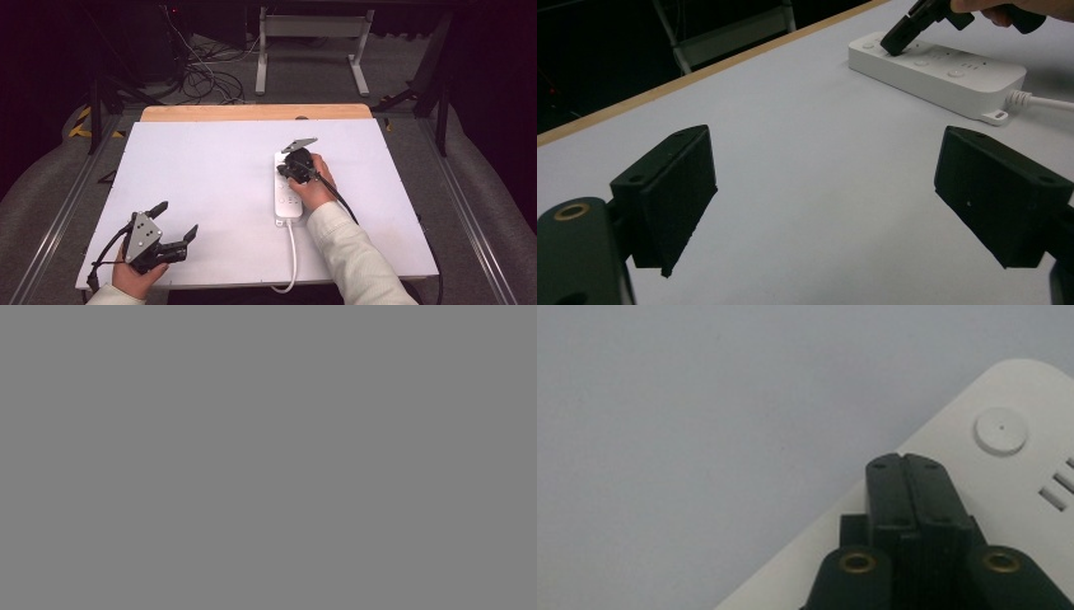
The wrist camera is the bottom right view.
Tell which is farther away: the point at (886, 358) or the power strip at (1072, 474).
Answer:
The point at (886, 358) is deeper.
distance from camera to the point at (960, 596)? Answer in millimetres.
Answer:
It's about 68 mm away.
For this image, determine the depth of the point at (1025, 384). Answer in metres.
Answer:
It's 0.123 m away.
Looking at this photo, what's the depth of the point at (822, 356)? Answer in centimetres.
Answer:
Its depth is about 17.4 cm.
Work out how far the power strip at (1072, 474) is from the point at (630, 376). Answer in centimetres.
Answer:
About 15.9 cm.
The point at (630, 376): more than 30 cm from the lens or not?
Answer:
No
